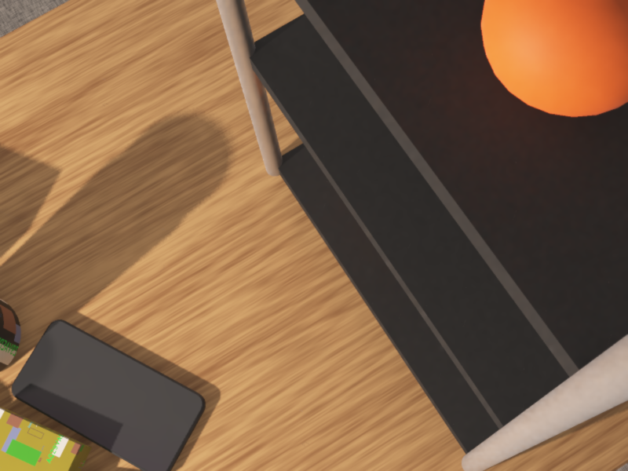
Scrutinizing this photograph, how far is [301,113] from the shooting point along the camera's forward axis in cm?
55.7

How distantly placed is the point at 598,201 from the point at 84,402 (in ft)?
1.636

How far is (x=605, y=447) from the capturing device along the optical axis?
0.674 m

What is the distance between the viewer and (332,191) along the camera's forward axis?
0.739 meters

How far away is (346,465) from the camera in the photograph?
2.238 feet

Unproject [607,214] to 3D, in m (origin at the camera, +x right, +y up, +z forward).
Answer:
(0.111, 0.008, 0.327)

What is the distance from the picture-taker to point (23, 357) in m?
0.726

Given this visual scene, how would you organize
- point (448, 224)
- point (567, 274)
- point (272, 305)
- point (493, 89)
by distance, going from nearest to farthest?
point (567, 274) → point (493, 89) → point (448, 224) → point (272, 305)

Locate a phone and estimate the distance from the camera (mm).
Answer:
(109,397), 703 mm

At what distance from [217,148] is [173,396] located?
8.82 inches

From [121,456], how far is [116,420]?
29 mm

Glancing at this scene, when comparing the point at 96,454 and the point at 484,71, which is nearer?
the point at 484,71

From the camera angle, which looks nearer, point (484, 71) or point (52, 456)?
point (484, 71)

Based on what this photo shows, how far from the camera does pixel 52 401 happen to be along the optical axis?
0.704 meters

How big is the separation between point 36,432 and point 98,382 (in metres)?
0.061

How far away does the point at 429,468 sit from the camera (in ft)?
2.222

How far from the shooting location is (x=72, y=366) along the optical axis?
71.3 centimetres

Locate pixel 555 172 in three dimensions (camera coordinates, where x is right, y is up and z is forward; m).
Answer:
(0.093, 0.024, 0.334)
